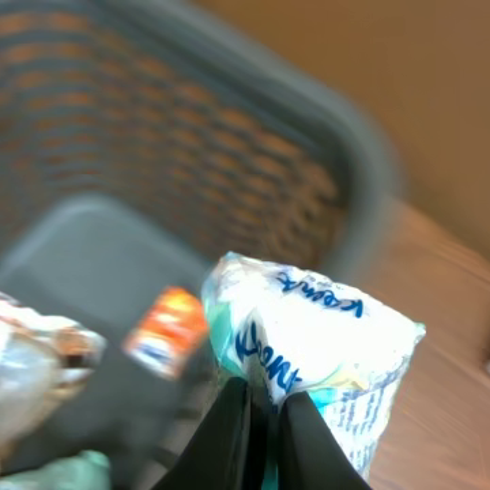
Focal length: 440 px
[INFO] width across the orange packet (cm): 5.5
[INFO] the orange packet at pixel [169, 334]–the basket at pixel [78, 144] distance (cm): 19.7
